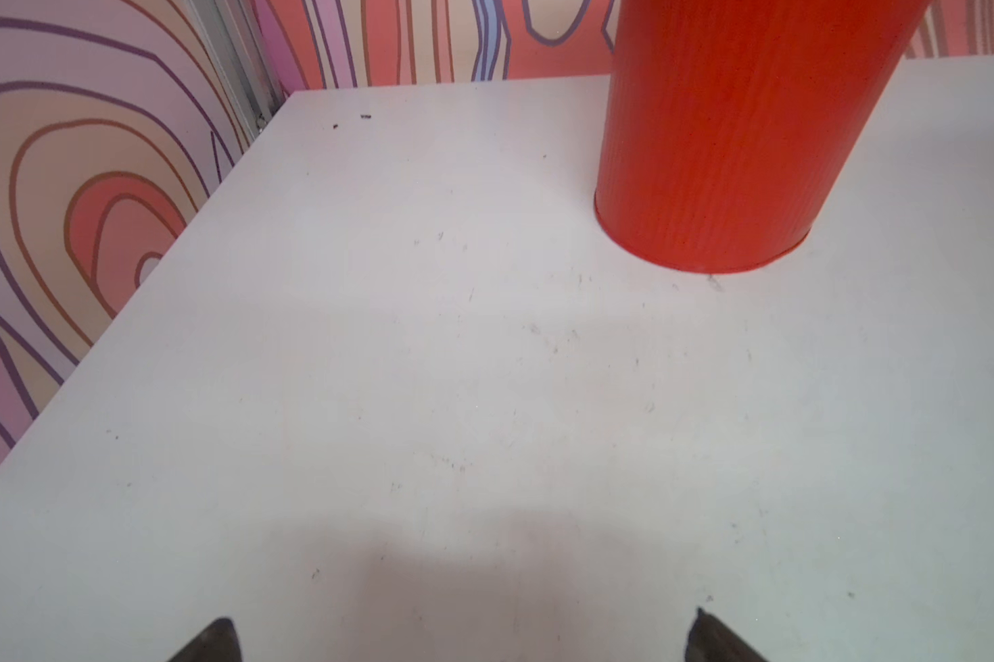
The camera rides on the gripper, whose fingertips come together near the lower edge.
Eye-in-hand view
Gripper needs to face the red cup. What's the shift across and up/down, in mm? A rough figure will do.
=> 99 millimeters right and 107 millimeters up
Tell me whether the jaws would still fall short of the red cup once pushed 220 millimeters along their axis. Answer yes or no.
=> no
